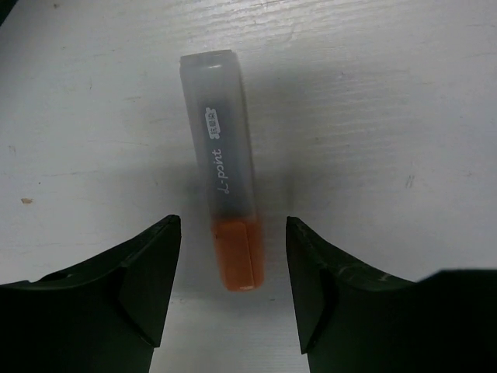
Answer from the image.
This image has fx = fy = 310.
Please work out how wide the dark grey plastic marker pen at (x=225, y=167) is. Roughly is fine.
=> 1 inch
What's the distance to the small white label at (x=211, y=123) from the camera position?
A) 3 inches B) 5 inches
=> B)
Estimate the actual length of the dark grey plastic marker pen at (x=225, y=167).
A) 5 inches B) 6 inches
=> A)
